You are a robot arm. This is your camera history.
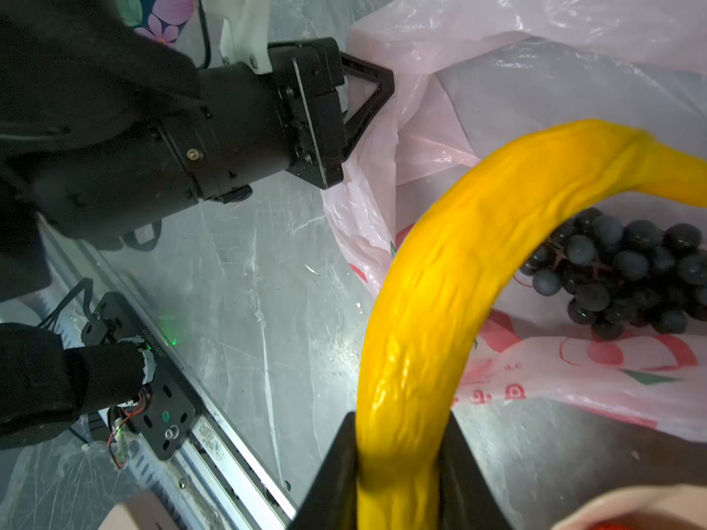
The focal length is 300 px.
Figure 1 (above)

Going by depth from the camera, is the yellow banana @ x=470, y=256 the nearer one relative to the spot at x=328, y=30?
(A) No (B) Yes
(B) Yes
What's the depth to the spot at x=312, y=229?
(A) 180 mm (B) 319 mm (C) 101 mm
(B) 319 mm
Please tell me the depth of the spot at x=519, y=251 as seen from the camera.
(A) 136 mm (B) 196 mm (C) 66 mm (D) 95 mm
(C) 66 mm
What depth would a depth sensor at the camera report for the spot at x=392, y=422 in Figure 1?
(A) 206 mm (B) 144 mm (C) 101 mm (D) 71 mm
(D) 71 mm
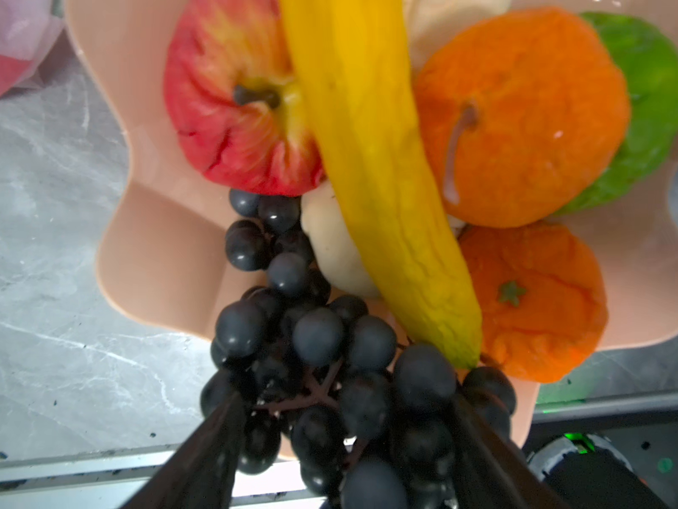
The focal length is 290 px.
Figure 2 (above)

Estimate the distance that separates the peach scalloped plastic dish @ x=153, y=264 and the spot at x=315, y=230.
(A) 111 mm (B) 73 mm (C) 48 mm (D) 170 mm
(B) 73 mm
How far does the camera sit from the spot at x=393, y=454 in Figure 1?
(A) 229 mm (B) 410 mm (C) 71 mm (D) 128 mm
(C) 71 mm
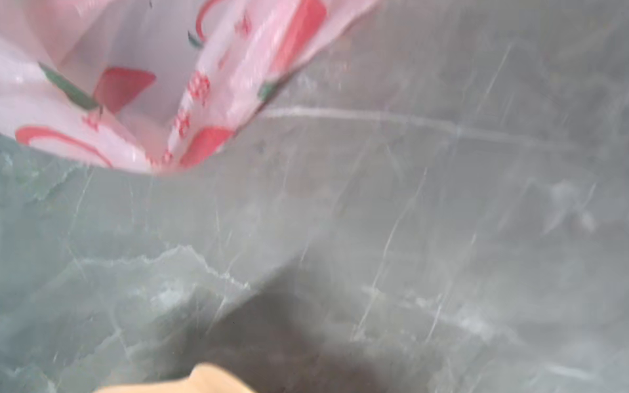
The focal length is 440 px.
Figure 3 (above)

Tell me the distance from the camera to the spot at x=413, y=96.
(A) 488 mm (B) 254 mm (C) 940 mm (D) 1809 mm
(B) 254 mm
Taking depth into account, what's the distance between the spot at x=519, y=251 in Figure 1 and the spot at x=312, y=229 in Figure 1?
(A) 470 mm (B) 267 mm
(B) 267 mm
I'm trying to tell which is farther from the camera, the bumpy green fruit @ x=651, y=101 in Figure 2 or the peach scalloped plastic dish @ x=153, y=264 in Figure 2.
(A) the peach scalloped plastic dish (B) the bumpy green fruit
(A) the peach scalloped plastic dish
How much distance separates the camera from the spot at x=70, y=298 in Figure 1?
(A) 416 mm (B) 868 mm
(A) 416 mm
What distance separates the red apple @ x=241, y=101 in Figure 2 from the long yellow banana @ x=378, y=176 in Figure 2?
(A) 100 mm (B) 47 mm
(B) 47 mm
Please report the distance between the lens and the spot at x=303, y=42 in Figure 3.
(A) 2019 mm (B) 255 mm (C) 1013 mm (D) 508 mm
(B) 255 mm
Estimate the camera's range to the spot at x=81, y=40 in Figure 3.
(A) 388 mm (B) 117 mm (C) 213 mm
(A) 388 mm
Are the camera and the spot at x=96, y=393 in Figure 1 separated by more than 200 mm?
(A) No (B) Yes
(B) Yes
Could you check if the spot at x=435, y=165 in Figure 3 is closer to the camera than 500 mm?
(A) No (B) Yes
(B) Yes
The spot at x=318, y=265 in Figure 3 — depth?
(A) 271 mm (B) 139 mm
(A) 271 mm
